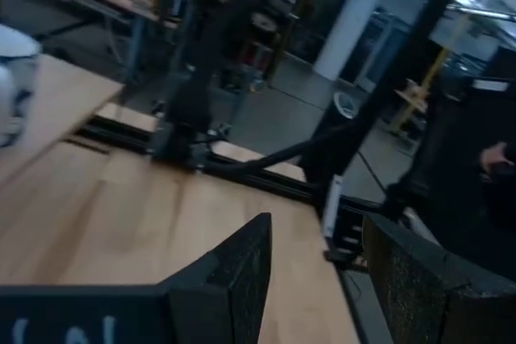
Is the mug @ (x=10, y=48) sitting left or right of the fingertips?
Left
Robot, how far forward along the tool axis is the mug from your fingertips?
Roughly 206 millimetres
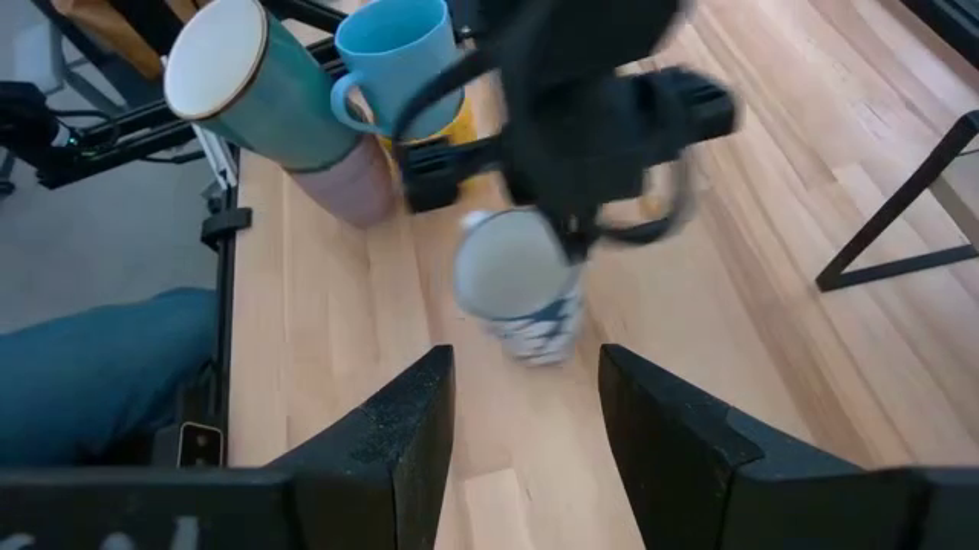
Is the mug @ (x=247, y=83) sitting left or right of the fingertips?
Left
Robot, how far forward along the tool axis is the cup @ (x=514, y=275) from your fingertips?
Roughly 206 millimetres
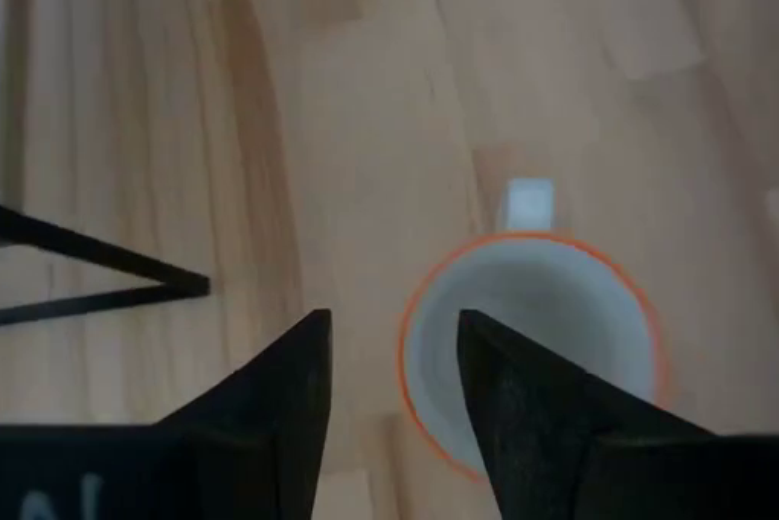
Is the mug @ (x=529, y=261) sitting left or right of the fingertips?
Right
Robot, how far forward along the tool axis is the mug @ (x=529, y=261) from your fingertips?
Roughly 66 millimetres
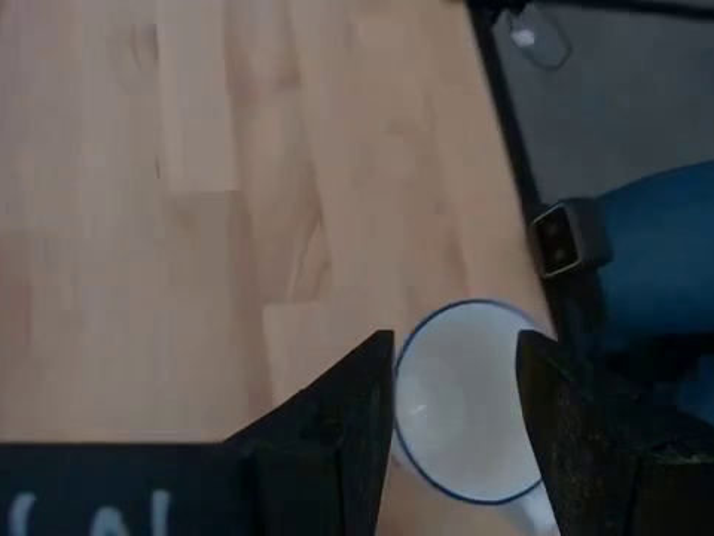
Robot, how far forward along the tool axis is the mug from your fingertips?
Roughly 74 millimetres
